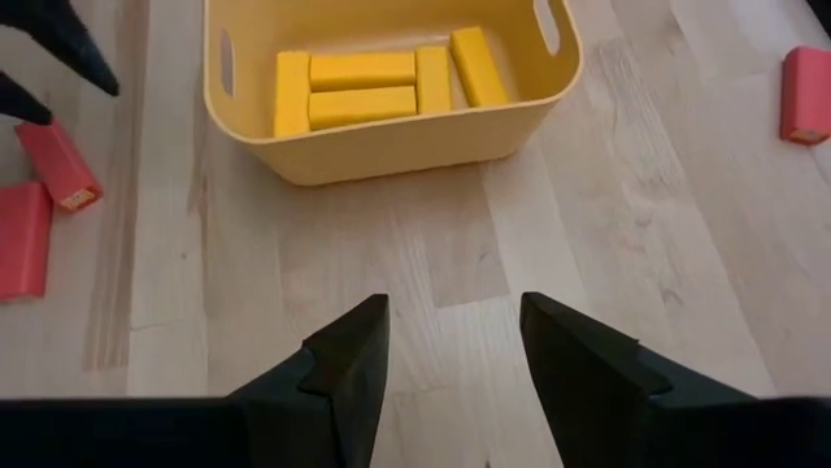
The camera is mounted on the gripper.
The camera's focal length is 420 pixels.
If someone wants to set a spoon beside the red block near (61, 168) on the side opposite the gripper, which side, right or left, in the camera's view should they use?
left

Of the two upright gridlines in a rule-of-thirds overlay, which one, right or left, is closer to the red block near (61, 168)?
left

If the hand sits mid-frame, which side of it, left or right, has less room to spare because of the yellow tray near (255, 27)?
left

